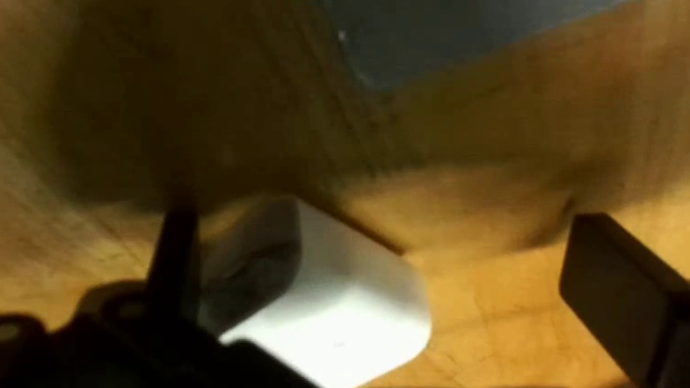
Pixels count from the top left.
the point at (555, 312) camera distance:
208 mm
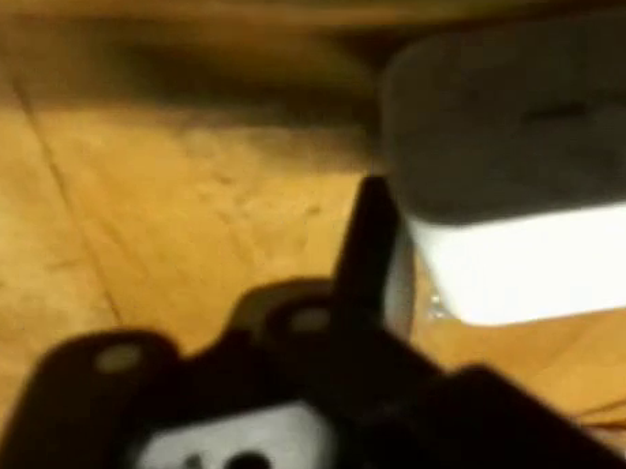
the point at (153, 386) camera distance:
106 mm
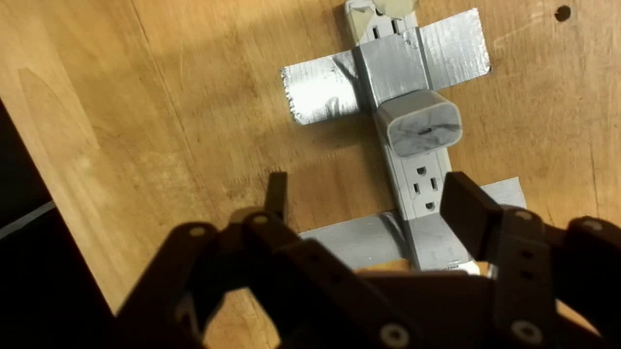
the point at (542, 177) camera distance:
292 mm
